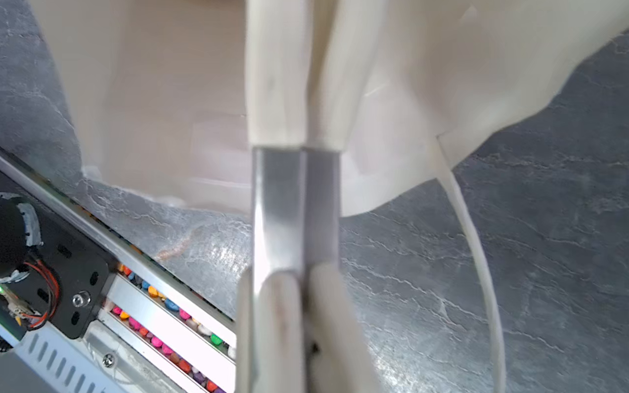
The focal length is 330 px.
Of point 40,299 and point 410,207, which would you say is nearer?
point 410,207

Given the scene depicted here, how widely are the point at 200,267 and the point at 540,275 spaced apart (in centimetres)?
22.5

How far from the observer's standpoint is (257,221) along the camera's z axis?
0.062 m

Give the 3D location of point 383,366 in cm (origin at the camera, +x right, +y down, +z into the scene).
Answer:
(4.5, 10.5, 22.2)

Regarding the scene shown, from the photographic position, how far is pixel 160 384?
0.809ft

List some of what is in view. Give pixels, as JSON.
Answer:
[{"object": "loose cord handle", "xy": [487, 300]}]

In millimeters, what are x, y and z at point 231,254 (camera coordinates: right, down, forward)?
(-62, 40, 242)

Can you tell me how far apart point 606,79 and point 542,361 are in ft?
0.525

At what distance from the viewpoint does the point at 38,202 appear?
26.7 cm

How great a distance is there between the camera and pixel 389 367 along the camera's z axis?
0.222 m

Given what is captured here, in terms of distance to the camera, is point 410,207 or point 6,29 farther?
point 6,29

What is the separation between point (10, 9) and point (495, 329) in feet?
1.516

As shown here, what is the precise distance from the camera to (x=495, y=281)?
214 millimetres

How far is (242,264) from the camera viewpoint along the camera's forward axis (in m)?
0.241

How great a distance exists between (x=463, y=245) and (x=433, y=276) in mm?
26

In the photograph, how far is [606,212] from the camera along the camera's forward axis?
207 mm

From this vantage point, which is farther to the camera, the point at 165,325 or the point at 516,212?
the point at 165,325

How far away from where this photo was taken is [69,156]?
26.9cm
